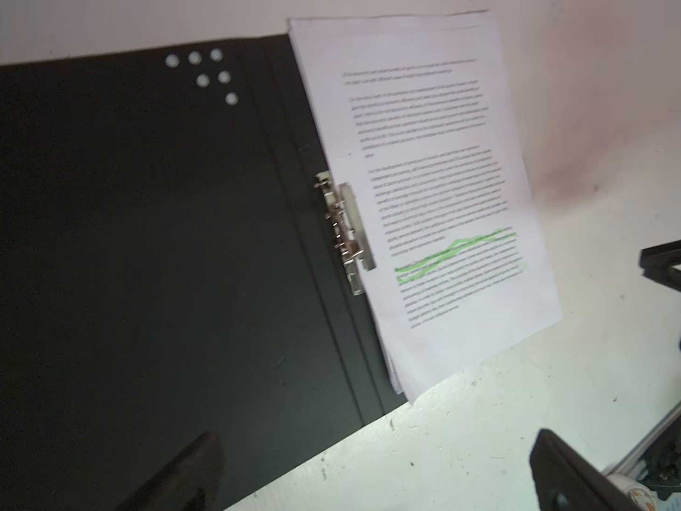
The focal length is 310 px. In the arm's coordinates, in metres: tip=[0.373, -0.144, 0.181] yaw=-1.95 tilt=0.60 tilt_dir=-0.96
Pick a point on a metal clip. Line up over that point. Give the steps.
Metal clip: pixel (352, 243)
Spot straight below the gripper: (293, 349)
Offset right in the image ~ 0.048 m
Offset up in the image ~ 0.082 m
Image right, in the arm's axes = (cos(yaw), sin(yaw)) = (cos(-1.95), sin(-1.95)) = (-0.370, -0.929)
Image up, in the arm's axes = (-sin(yaw), cos(yaw)) = (0.929, -0.370)
Move = offset right * image right + offset up * image up = 0.048 * (-0.370, -0.929) + 0.082 * (0.929, -0.370) = (0.058, -0.075) m
New position = tip + move = (0.373, -0.144) + (0.058, -0.075) = (0.431, -0.219) m
Distance to move = sqrt(0.058**2 + (-0.075)**2) = 0.095 m
Lined up to begin with (within 0.02 m)? 0.095 >= 0.02, so no
